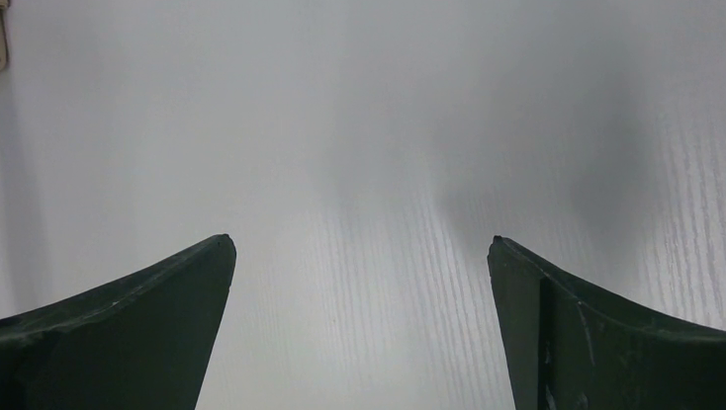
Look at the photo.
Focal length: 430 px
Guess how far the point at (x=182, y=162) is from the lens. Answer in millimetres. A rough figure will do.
321
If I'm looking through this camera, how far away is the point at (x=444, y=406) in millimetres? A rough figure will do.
224
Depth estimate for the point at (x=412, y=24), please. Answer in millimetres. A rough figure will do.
220
